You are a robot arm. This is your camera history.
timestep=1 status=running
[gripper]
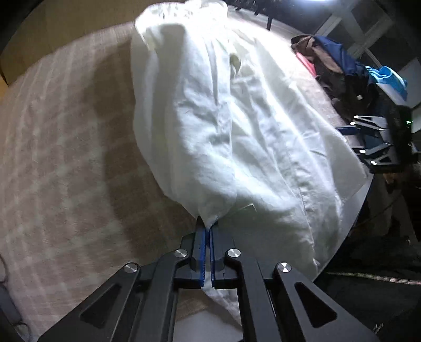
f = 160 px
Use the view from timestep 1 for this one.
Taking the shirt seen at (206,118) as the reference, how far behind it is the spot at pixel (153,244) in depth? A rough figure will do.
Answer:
around 3 centimetres
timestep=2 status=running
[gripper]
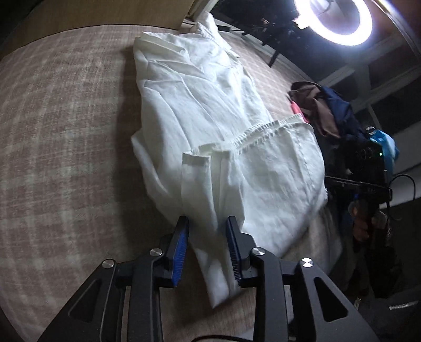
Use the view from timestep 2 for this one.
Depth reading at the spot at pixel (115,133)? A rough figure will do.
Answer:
around 14 centimetres
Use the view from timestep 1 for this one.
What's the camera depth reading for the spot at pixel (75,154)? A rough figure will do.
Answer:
around 13 centimetres
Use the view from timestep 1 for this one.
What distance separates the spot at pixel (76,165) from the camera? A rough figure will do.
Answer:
around 13 centimetres
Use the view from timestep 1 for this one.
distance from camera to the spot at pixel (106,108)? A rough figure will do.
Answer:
around 16 centimetres
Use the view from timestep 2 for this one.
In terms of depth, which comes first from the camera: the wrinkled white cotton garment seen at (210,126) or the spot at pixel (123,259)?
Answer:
the spot at pixel (123,259)
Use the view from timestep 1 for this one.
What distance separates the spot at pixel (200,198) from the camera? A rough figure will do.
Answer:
around 10 centimetres
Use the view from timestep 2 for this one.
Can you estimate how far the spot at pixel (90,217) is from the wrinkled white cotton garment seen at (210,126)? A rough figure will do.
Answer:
around 14 centimetres
